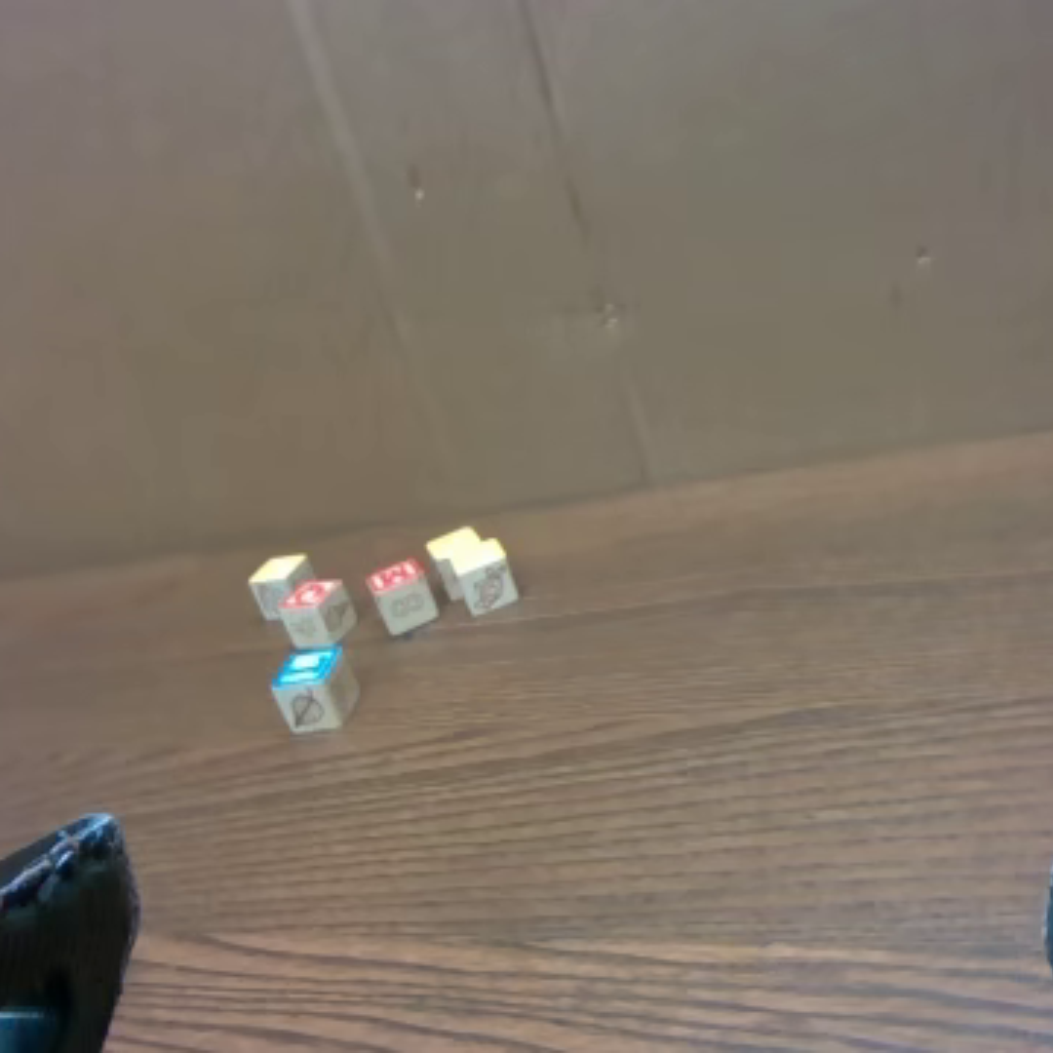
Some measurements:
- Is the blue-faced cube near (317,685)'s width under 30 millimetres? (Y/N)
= N
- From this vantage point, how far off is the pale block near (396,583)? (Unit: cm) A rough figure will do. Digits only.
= 55
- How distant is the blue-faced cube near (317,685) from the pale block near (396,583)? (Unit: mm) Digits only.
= 91
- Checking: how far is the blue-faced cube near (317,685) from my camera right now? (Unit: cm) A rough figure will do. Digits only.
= 47
